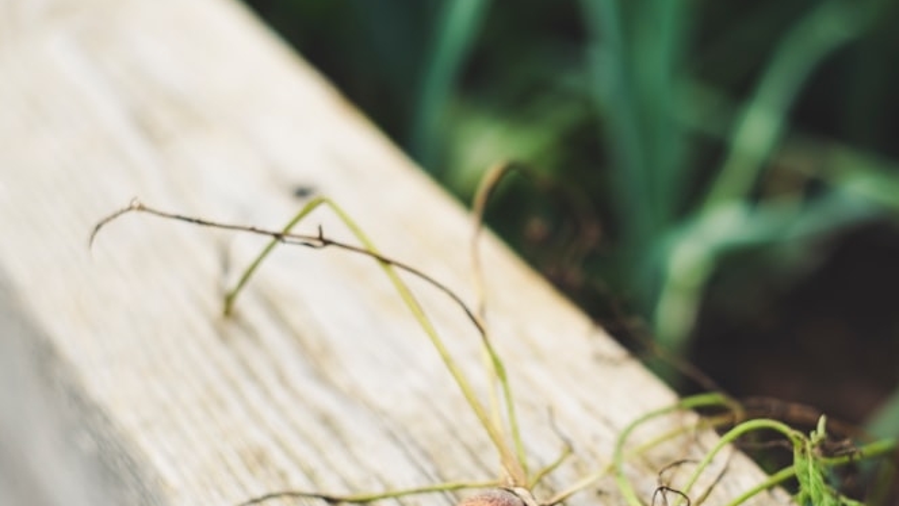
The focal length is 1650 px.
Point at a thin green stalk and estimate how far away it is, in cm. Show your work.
Position in the image: (429, 330)
Edges: (291, 219), (525, 474)
Apparent size = √((525 − 291)² + (474 − 219)²) = 346 px
Physical size ≈ 7.2 cm
Distance = focal length × physical size ÷ apparent size = 1650 × 7.2 ÷ 346 = 34.3 cm
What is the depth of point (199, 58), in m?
0.471
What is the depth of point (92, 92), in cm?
45.8
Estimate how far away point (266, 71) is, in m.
0.467
